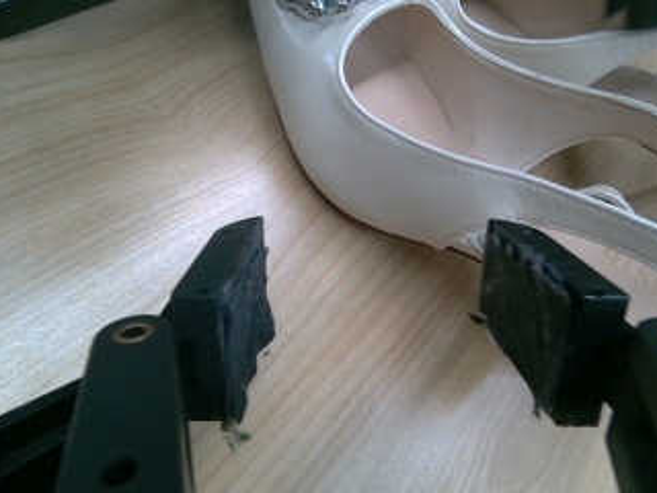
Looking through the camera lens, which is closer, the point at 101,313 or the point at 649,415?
the point at 649,415

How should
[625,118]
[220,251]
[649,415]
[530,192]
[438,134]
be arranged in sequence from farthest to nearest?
[438,134], [625,118], [530,192], [220,251], [649,415]

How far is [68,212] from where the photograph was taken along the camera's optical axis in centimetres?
13.4

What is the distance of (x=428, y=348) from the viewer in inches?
6.52

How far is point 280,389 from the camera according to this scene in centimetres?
14.0

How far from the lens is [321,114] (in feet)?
0.484

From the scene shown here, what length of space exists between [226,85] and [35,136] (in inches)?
2.66

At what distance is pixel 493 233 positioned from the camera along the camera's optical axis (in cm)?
10.6

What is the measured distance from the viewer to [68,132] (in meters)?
0.142

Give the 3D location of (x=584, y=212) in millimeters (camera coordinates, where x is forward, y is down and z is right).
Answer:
(110, -8, 64)

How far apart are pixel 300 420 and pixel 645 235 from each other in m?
0.107

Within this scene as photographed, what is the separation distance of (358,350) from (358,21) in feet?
0.364

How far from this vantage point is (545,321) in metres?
0.079

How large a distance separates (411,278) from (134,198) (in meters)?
0.103

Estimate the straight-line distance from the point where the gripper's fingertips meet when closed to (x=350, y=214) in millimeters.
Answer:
52

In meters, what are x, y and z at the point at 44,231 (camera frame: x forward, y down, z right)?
(0.130, -0.005, -0.083)

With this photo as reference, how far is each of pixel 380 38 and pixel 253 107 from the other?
0.207 ft

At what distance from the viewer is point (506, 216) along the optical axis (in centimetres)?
12.0

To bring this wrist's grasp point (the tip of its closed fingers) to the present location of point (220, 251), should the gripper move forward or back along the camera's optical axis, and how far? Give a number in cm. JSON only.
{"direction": "back", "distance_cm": 2.4}

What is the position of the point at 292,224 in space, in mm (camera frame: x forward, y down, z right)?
(161, -8, -13)

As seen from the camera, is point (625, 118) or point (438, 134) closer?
point (625, 118)

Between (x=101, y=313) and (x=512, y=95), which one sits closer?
(x=101, y=313)

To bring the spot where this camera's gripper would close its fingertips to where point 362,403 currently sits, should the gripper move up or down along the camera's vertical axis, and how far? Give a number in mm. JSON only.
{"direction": "down", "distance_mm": 50}

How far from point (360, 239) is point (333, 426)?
0.067 metres

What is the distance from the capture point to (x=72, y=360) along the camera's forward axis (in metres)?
0.121

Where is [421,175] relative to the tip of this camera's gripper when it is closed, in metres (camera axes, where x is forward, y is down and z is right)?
(0.021, -0.023, 0.017)

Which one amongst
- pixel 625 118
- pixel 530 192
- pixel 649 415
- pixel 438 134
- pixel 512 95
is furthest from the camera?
pixel 438 134
